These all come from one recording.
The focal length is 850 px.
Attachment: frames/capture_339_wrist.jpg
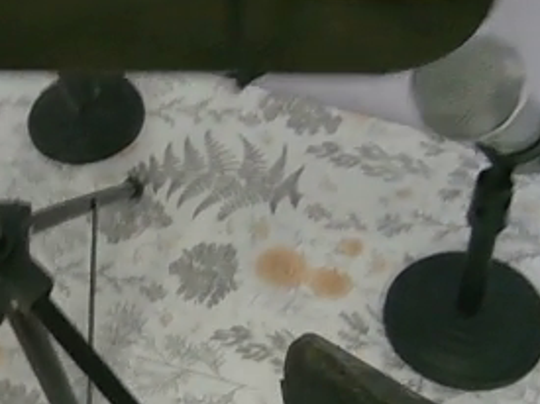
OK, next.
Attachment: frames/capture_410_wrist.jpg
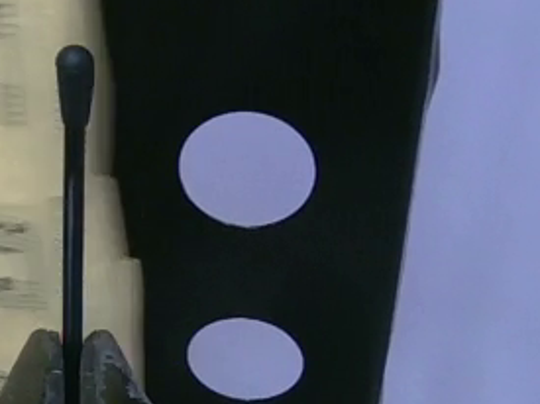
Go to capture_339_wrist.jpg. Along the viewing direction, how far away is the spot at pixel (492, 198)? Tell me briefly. Around 53.6 cm.
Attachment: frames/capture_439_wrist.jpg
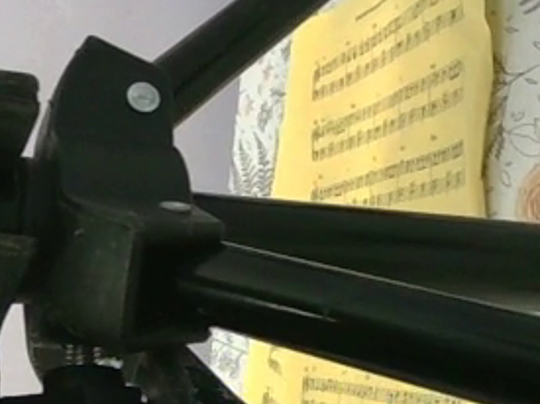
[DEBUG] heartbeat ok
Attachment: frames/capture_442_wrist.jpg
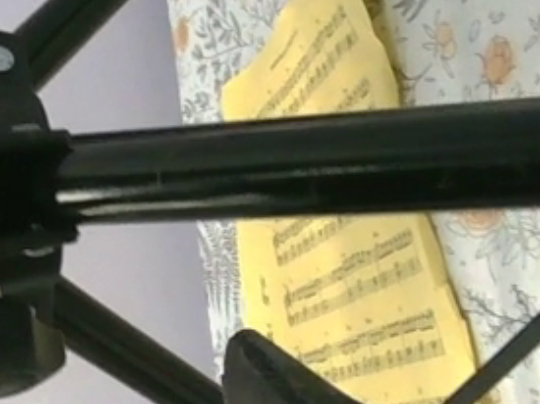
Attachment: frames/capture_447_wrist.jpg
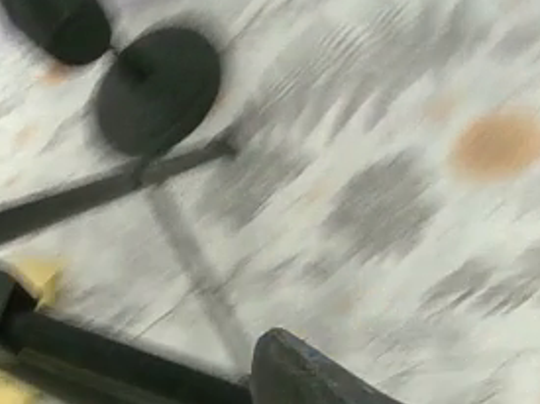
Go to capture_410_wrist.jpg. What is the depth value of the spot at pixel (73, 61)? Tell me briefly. About 13.0 cm from the camera.
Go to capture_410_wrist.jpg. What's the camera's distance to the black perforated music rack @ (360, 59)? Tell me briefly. About 12.9 cm.
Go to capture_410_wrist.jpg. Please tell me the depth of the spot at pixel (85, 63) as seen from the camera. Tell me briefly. Roughly 13.0 cm from the viewpoint.
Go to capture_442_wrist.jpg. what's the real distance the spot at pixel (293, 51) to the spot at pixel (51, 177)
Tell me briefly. Straight line: 42.2 cm.
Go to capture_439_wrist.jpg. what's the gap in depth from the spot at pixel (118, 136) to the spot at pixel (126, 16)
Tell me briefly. Looks like 58.3 cm.
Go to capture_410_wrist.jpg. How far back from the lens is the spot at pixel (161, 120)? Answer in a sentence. The spot at pixel (161, 120) sits about 13.6 cm away.
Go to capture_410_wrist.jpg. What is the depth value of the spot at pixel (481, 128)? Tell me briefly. Close to 53.0 cm.
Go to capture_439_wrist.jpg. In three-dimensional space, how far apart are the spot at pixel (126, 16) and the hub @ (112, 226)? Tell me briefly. Around 63.2 cm, point to point.
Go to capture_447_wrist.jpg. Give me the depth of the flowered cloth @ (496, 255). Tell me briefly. 41.3 cm.
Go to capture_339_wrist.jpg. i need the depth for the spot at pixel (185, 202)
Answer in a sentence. That's 74.3 cm.
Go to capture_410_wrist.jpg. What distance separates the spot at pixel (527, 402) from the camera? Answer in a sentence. Its depth is about 62.7 cm.
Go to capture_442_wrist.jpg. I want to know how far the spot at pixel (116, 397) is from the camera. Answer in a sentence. It's 74.8 cm away.
